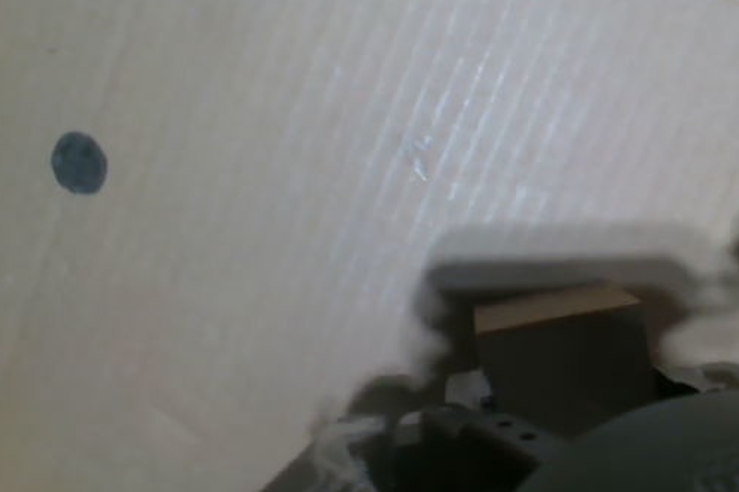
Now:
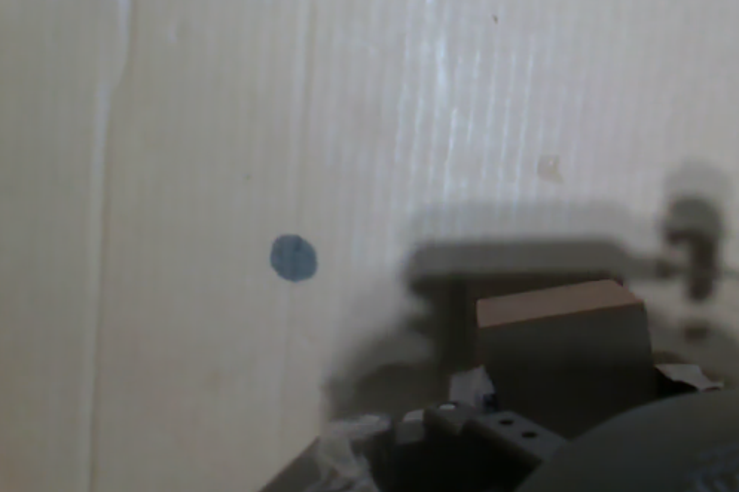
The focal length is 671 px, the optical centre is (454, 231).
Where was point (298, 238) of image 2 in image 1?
[89, 140]
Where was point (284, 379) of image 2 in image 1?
[28, 309]
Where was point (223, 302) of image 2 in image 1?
out of view
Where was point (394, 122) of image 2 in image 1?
[247, 37]
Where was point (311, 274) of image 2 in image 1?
[96, 187]
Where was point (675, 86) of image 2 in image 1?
[596, 96]
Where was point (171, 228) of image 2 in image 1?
out of view
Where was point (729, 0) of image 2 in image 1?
[689, 11]
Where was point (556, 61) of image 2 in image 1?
[462, 22]
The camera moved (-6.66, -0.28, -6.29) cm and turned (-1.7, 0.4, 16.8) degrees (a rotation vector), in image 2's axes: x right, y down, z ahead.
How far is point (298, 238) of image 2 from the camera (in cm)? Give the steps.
Match in image 1: (89, 140)
Lens distortion: small
With the camera's turn undone = (89, 140) rotated by (1.7, -0.4, -16.8) degrees = (68, 230)
Parallax in x = 68 - 298 = -230 px
Pixels from centre = 68 - 454 = -386 px
Depth = (focal length * move right - pixels from centre * move ahead) / parallax = (671 * (-6.66) - (-386) * (-6.29)) / (-230) = (-4468.86 - 2427.94) / (-230) = -6896.8 / (-230) = 30.0 cm
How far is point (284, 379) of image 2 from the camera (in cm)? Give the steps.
Match in image 1: (28, 309)
Lens distortion: small
With the camera's turn undone = (28, 309) rotated by (1.7, -0.4, -16.8) degrees = (62, 410)
Parallax in x = 62 - 284 = -222 px
Pixels from centre = 62 - 454 = -392 px
Depth = (focal length * move right - pixels from centre * move ahead) / parallax = (671 * (-6.66) - (-392) * (-6.29)) / (-222) = (-4468.86 - 2465.68) / (-222) = -6934.54 / (-222) = 31.2 cm
